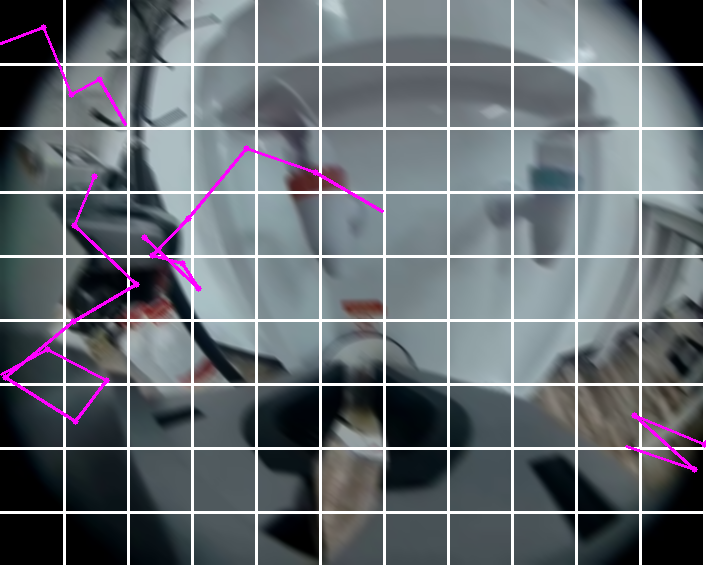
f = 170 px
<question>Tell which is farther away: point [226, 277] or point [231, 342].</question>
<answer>Point [231, 342]</answer>
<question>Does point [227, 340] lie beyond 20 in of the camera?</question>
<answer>Yes</answer>
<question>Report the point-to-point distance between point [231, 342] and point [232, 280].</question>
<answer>About 18.6 in</answer>
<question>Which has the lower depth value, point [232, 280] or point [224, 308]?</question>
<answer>Point [232, 280]</answer>
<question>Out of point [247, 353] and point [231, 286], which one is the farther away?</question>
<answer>Point [247, 353]</answer>
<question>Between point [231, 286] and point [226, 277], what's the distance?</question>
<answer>About 1.5 in</answer>
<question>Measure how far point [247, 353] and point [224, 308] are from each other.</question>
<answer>About 11.3 in</answer>
